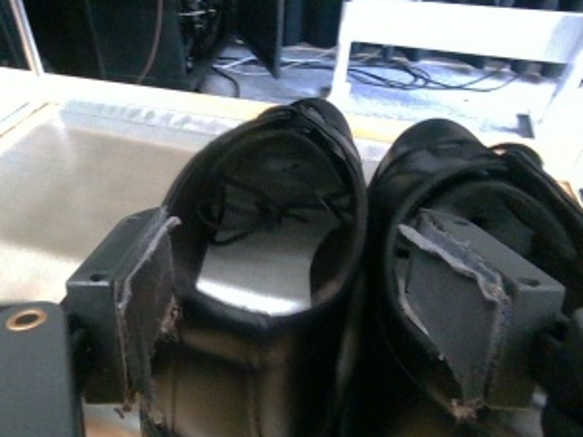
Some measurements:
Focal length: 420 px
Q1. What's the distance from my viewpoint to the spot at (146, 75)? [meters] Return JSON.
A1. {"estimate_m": 1.416}

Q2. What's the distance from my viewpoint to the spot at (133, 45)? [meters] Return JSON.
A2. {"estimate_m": 1.333}

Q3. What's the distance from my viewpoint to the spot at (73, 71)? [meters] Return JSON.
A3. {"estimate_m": 1.376}

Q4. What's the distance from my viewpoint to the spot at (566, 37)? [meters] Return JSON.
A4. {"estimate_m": 1.156}

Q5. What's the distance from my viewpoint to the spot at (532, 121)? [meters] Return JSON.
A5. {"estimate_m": 1.528}

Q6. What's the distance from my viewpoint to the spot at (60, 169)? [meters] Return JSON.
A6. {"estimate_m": 0.310}

